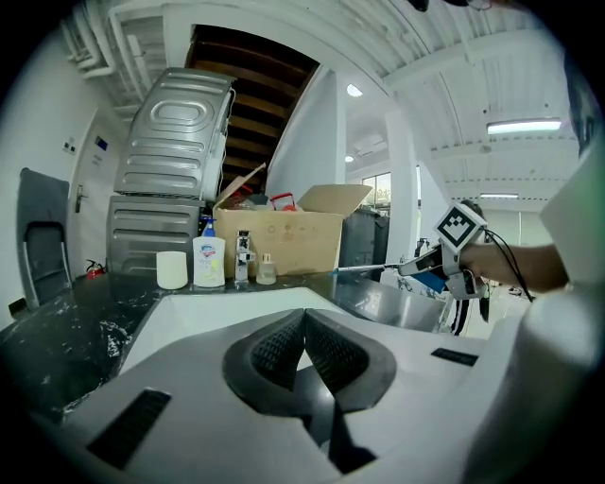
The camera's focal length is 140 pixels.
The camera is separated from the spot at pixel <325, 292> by 44.6 centimetres.
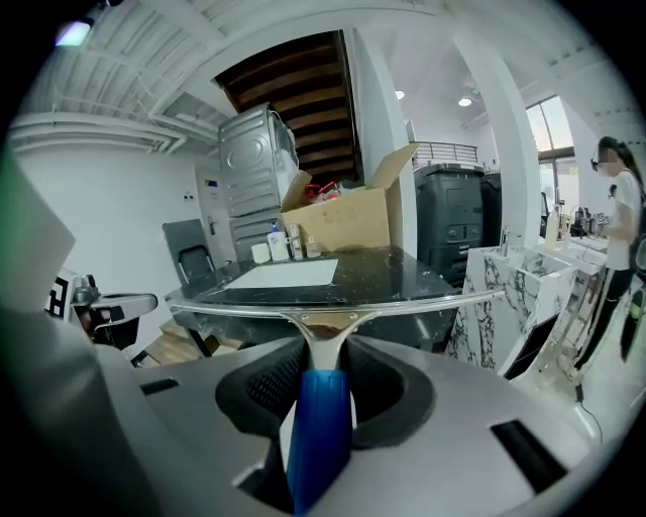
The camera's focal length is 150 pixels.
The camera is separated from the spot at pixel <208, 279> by 64.5 centimetres.
